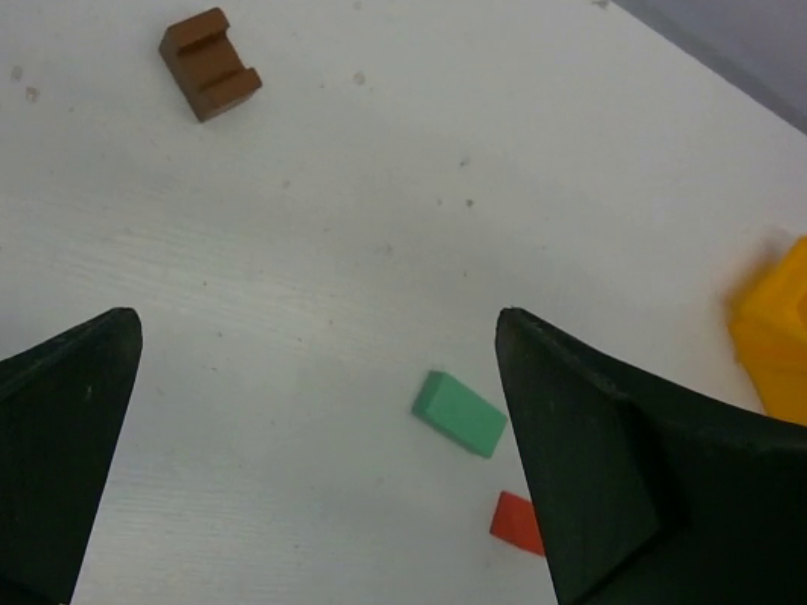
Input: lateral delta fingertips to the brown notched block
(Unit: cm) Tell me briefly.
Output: 5.8 cm to the left.
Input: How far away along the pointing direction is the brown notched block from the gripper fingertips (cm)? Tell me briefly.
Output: The brown notched block: 18.4 cm.
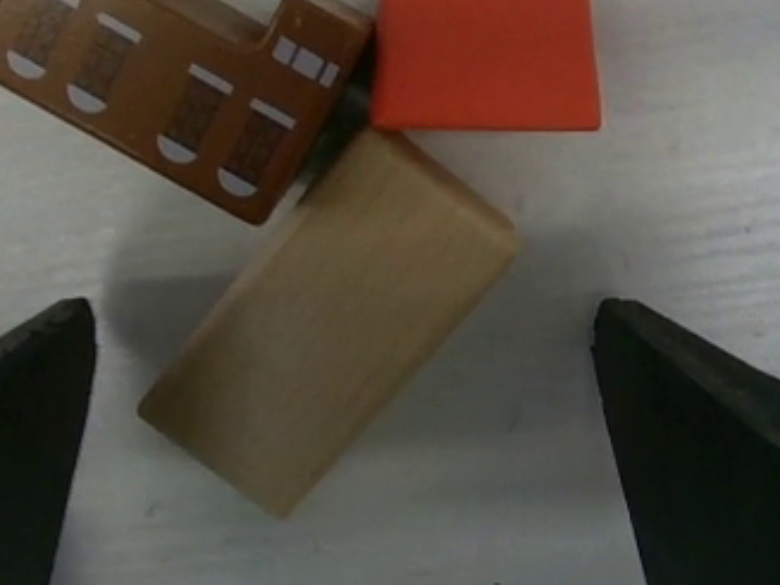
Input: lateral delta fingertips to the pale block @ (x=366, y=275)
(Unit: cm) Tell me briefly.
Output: 0.2 cm to the right.
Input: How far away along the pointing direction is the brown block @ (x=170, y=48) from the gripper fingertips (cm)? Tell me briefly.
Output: The brown block @ (x=170, y=48): 0.7 cm.
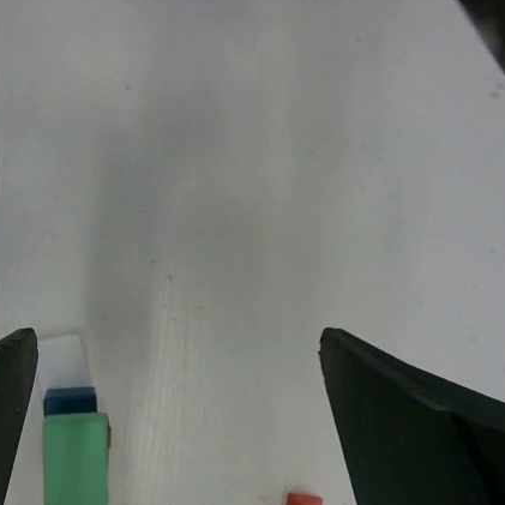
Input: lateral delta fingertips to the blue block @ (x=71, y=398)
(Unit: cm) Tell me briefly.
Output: 6.4 cm to the left.
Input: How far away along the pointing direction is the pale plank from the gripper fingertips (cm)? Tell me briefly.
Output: The pale plank: 7.0 cm.
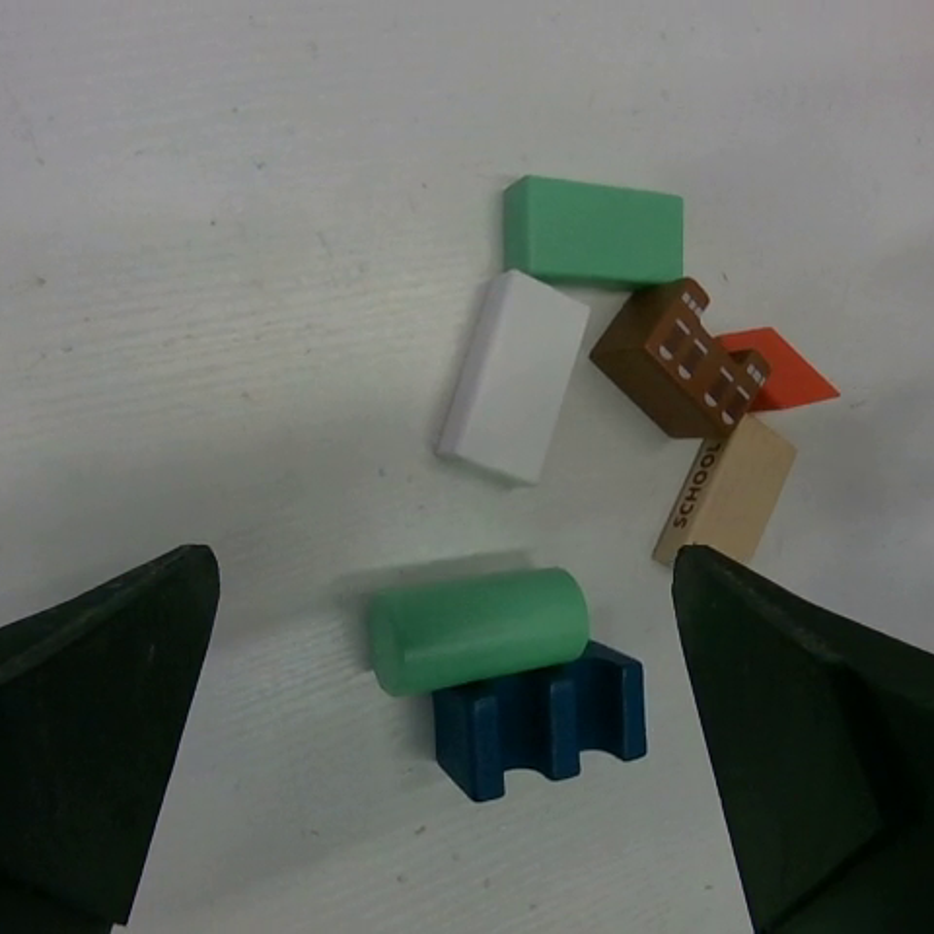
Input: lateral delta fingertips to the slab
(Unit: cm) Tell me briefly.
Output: 2.0 cm to the right.
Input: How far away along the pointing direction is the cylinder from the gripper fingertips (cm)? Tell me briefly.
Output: The cylinder: 2.8 cm.
